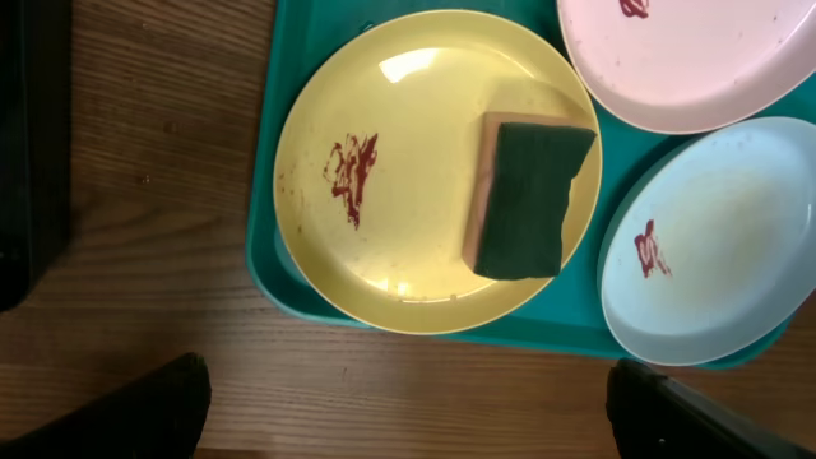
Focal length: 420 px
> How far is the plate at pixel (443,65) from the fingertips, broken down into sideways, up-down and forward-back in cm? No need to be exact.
Right 2 cm, up 5 cm, forward 17 cm.
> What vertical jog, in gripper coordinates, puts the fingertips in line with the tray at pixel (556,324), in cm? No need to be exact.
Down 13 cm.
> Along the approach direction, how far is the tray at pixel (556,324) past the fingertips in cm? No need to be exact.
About 17 cm.
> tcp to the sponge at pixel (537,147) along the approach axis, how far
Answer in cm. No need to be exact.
About 14 cm.
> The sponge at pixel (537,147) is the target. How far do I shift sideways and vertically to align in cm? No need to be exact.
Right 7 cm, up 2 cm.
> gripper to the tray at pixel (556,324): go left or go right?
Right.
